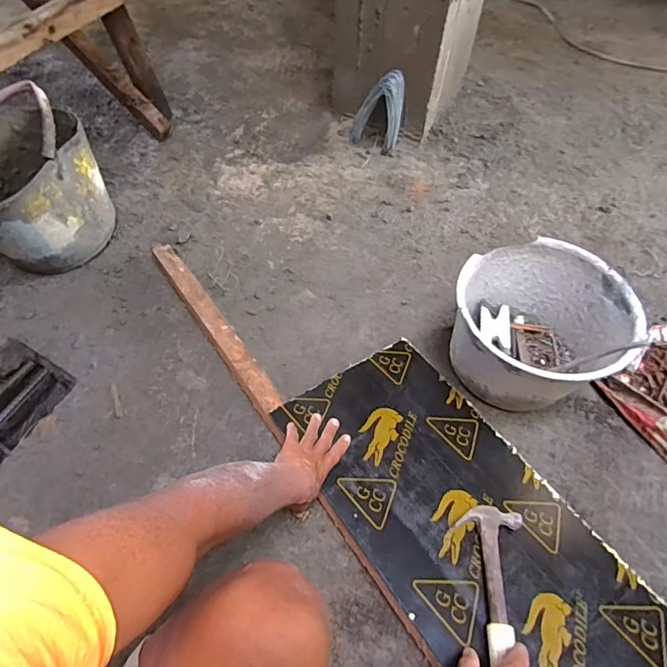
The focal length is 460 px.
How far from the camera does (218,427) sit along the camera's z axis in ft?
2.689

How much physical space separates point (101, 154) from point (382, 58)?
79.4 cm

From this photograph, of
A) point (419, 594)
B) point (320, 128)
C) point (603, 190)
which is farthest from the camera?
point (320, 128)

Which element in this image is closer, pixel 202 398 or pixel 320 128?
pixel 202 398

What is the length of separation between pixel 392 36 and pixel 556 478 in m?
1.024

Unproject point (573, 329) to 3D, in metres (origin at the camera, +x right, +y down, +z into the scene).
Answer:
(0.433, -0.009, 0.874)

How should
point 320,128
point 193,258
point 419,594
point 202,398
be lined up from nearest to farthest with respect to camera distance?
1. point 419,594
2. point 202,398
3. point 193,258
4. point 320,128

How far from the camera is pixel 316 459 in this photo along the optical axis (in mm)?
701

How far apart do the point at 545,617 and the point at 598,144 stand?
3.803ft

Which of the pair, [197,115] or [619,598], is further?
[197,115]

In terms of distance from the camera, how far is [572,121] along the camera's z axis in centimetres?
132.2

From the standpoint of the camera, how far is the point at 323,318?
960 millimetres

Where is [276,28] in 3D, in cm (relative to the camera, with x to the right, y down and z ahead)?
(-21.4, -109.1, 160.4)

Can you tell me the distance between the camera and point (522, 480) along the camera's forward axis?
0.778 m

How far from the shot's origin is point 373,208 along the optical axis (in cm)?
113.2

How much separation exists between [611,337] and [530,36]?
4.337ft

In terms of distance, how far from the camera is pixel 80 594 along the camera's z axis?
236 millimetres

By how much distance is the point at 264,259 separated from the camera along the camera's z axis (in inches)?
41.17

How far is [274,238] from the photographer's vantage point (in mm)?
1089

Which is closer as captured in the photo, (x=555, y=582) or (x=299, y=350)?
(x=555, y=582)

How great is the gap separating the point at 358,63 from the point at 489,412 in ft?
3.016

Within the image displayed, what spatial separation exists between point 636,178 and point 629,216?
134 millimetres

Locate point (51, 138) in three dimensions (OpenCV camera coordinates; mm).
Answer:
(-560, -385, 858)
